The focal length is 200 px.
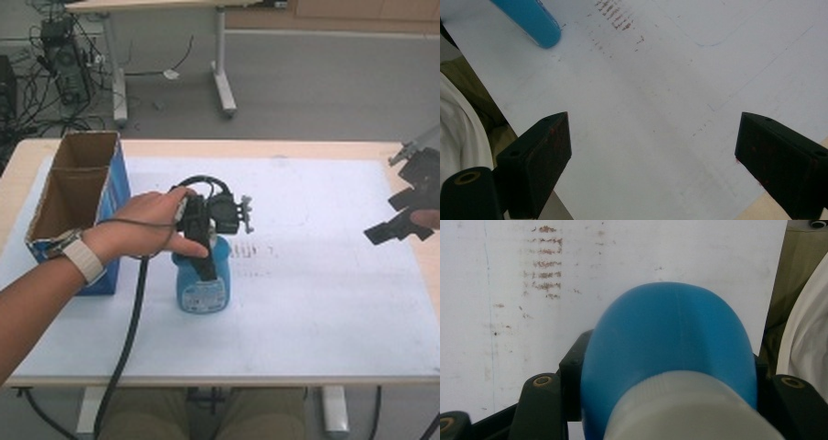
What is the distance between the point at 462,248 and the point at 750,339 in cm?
31.4

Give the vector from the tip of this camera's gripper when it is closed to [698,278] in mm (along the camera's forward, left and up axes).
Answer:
(90, -56, 61)

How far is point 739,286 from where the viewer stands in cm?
20.5

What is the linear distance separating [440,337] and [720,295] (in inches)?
11.97

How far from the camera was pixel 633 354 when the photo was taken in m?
0.07

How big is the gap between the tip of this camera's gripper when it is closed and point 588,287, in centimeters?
11.9

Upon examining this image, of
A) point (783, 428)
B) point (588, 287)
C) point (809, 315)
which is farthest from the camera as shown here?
point (809, 315)

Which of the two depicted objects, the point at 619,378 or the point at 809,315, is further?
the point at 809,315

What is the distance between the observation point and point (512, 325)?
21.2 cm

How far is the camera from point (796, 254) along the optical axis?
28.6 centimetres

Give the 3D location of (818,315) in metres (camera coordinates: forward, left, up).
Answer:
(0.284, -0.265, 0.022)

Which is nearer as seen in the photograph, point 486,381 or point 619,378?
point 619,378

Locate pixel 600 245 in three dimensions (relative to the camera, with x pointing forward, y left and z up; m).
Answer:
(0.197, 0.033, 0.085)

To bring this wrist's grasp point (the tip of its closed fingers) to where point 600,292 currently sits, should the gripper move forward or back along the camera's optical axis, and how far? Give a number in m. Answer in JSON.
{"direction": "forward", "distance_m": 0.092}

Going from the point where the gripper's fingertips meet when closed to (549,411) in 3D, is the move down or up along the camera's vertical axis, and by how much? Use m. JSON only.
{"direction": "down", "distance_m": 0.016}

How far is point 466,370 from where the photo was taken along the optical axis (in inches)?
8.73

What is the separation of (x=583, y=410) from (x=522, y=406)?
24 millimetres

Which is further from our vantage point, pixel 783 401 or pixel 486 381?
pixel 486 381

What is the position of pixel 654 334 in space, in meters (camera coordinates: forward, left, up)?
(0.073, -0.007, -0.001)

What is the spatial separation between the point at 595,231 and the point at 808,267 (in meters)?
0.30

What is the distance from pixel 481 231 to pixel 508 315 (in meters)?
0.09

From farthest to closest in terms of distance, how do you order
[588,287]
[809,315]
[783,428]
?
[809,315], [588,287], [783,428]

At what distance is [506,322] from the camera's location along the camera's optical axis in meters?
0.21

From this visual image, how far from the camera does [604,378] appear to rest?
2.85 inches

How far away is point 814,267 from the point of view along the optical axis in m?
0.28

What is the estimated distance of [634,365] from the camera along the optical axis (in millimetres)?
69
